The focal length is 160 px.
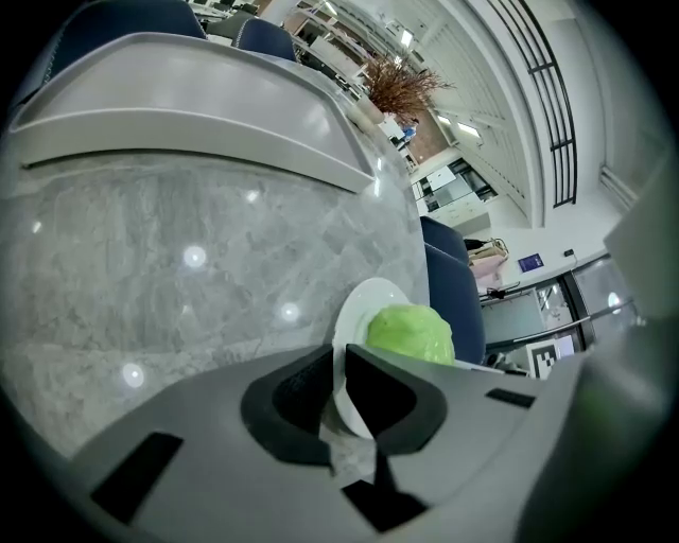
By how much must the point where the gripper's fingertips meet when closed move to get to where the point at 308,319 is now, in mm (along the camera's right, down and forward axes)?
(-29, -16, 5)

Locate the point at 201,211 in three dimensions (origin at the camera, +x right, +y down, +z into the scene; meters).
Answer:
(-0.087, -0.037, 0.082)

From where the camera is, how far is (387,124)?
137.74 inches

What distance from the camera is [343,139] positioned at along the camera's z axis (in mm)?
221

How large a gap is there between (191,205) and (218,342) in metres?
0.09

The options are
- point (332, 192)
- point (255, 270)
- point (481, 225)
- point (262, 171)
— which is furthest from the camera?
point (481, 225)

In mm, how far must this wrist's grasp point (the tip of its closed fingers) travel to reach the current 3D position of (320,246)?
84

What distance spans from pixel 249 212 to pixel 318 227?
63 mm

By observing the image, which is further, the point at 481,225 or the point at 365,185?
the point at 481,225

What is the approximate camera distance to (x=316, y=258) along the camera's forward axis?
0.14 m

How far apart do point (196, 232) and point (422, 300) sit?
0.32 metres

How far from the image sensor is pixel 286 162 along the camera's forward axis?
0.12 m

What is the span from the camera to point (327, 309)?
0.13 meters

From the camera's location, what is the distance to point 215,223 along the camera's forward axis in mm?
87

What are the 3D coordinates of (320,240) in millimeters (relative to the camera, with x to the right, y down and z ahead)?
(-15, -27, 145)

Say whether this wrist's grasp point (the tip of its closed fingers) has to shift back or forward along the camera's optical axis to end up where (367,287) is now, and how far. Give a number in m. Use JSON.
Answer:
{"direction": "forward", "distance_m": 0.033}

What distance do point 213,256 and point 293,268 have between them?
0.180 feet

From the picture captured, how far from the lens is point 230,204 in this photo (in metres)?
0.10

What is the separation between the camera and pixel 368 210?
0.745 feet

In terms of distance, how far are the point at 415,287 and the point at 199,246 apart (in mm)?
289

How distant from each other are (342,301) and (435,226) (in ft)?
2.70

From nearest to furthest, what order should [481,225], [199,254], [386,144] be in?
[199,254] < [386,144] < [481,225]

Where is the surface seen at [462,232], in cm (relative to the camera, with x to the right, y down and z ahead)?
(297.2, -87.7, 322.6)

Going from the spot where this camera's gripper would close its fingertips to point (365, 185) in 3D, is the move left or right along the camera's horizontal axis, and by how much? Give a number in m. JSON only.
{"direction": "right", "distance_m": 0.030}

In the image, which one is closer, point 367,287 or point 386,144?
point 367,287

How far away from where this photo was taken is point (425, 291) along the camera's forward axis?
0.30 m
